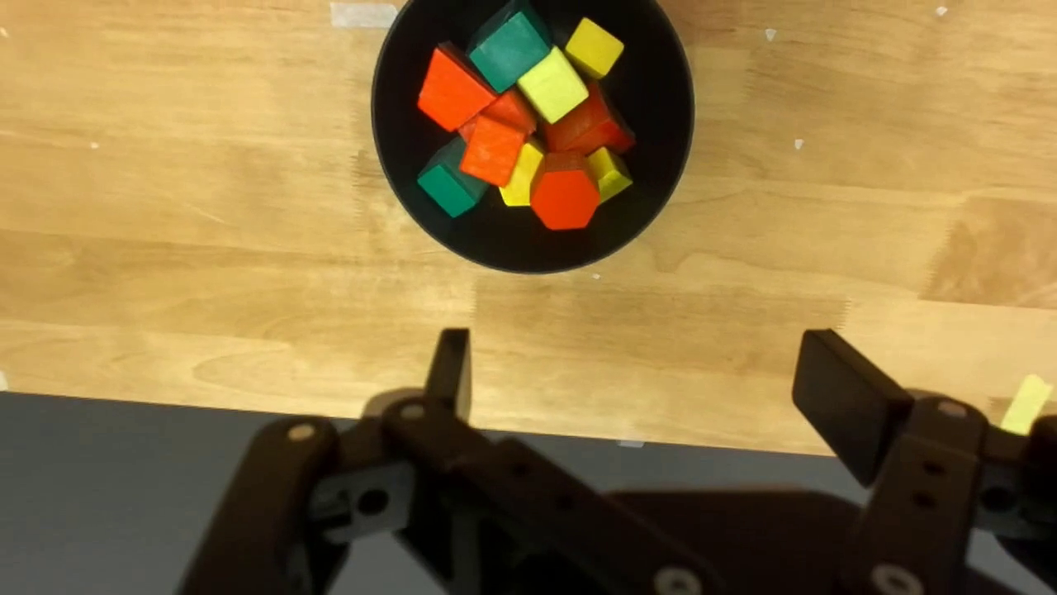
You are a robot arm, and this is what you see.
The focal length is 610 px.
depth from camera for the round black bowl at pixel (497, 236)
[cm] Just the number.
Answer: 37.7
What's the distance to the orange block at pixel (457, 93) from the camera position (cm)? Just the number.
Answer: 33.0
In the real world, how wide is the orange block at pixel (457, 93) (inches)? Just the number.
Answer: 1.4
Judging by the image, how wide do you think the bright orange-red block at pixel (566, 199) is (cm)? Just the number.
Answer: 3.8
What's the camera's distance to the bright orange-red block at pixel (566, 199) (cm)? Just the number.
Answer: 35.1
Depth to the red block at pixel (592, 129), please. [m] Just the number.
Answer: 0.343
